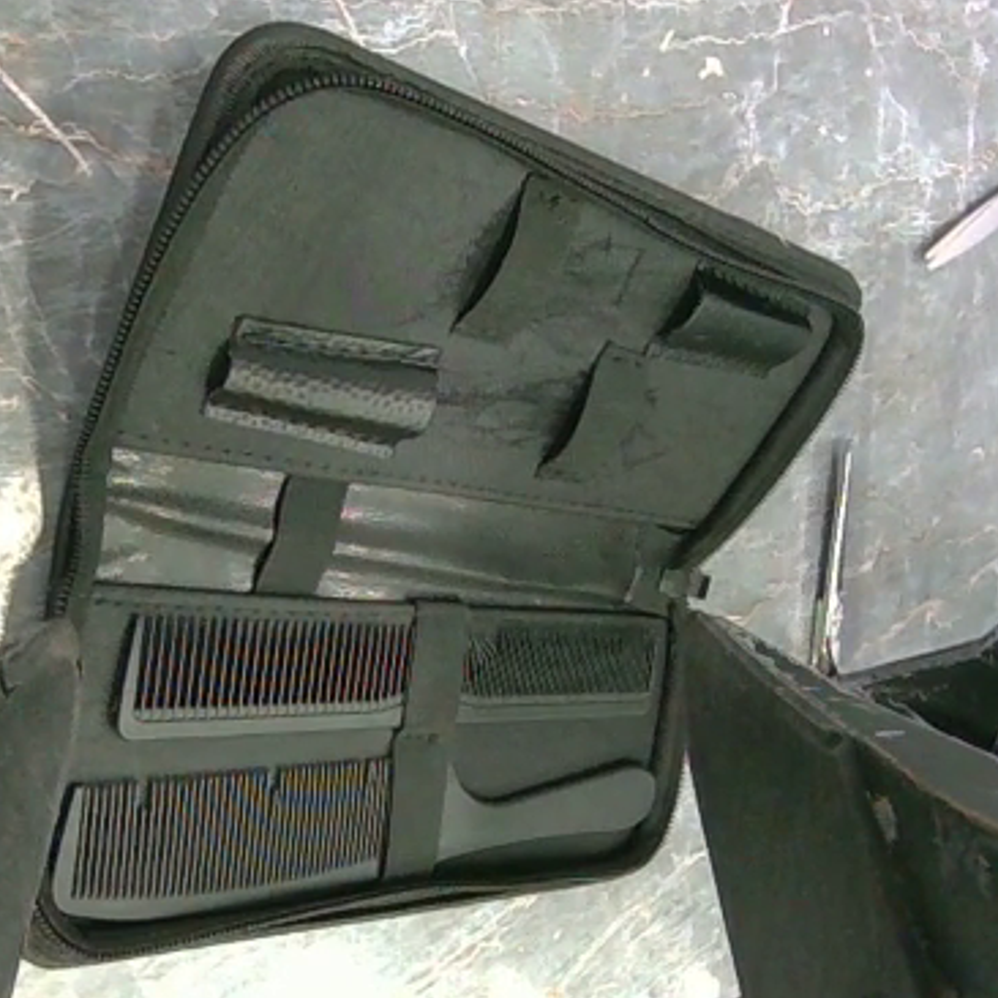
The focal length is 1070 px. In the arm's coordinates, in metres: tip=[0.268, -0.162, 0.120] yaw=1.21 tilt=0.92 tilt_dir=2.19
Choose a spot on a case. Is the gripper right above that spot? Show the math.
Case: at (443, 399)
Spot straight below the gripper: (105, 541)
Gap right in the picture ≈ 0.082 m
Gap up in the picture ≈ 0.028 m
Picture right, in the arm's axes = (cos(yaw), sin(yaw)) = (cos(1.21), sin(1.21)) = (0.353, 0.936)
Picture up, in the arm's axes = (-sin(yaw), cos(yaw)) = (-0.936, 0.353)
Move = gap right × picture right + gap up × picture up = 0.082 × (0.353, 0.936) + 0.028 × (-0.936, 0.353) = (0.003, 0.087) m
Target = tip + move = (0.268, -0.162) + (0.003, 0.087) = (0.271, -0.075) m
Distance to move = √(0.003² + 0.087²) = 0.087 m
Lined up (within 0.02 m)? 0.087 ≥ 0.02, so no
